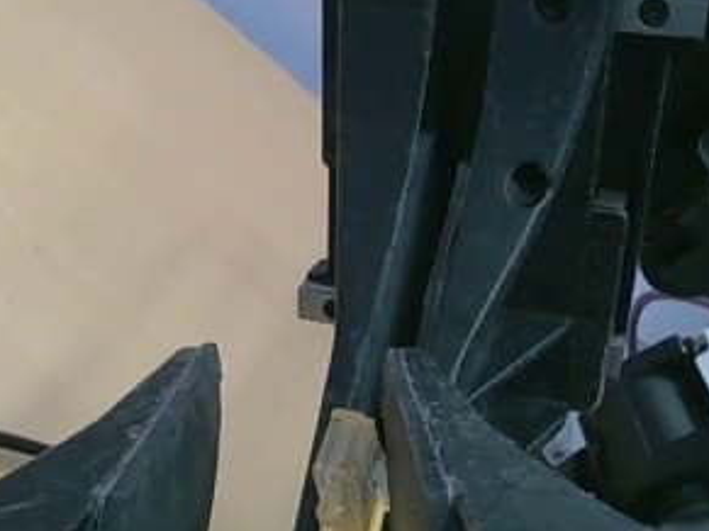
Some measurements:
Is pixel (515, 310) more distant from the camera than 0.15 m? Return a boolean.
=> true
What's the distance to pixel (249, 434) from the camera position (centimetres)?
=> approximately 46.2 cm
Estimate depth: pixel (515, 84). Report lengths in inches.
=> approximately 7.1 in
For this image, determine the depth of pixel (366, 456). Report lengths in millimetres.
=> approximately 161 mm
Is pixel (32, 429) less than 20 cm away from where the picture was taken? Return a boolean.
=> false
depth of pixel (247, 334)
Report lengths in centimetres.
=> approximately 50.9 cm
